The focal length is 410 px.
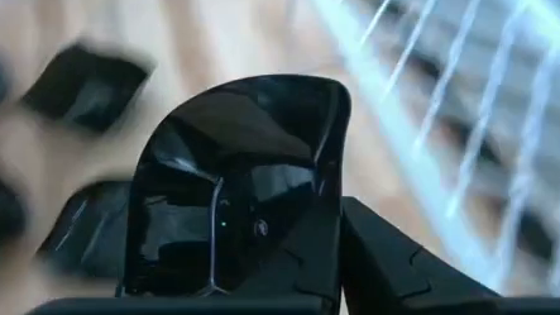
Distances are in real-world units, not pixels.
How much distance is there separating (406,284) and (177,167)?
0.300 feet

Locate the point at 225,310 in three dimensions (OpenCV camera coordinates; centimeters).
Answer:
(-0.5, 1.3, 3.6)

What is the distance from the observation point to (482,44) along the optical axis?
233 millimetres

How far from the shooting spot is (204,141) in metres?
0.133

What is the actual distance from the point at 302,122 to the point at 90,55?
0.301 m

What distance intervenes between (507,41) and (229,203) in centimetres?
20.3

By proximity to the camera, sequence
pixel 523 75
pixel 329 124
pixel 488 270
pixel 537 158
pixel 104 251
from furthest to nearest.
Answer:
1. pixel 104 251
2. pixel 523 75
3. pixel 537 158
4. pixel 488 270
5. pixel 329 124

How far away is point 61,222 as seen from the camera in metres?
0.300

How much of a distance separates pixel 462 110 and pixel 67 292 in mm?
289

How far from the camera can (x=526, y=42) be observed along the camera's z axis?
9.22 inches

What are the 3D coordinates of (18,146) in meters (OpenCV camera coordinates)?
(-0.222, -0.010, 0.356)

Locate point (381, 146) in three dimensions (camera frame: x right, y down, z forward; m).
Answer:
(0.090, -0.010, 0.364)

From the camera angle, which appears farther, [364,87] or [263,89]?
[364,87]

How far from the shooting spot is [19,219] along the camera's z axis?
30.0cm

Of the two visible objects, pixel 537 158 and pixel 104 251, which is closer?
pixel 537 158

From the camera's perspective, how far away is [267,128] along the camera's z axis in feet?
0.417

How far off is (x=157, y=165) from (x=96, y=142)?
25.1 centimetres

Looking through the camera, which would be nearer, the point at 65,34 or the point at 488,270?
the point at 488,270

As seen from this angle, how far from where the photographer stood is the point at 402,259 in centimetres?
7.0

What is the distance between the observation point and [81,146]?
0.357 meters

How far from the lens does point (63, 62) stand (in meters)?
0.353

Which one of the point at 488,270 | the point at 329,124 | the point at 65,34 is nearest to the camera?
the point at 329,124

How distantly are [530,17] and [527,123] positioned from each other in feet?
0.267
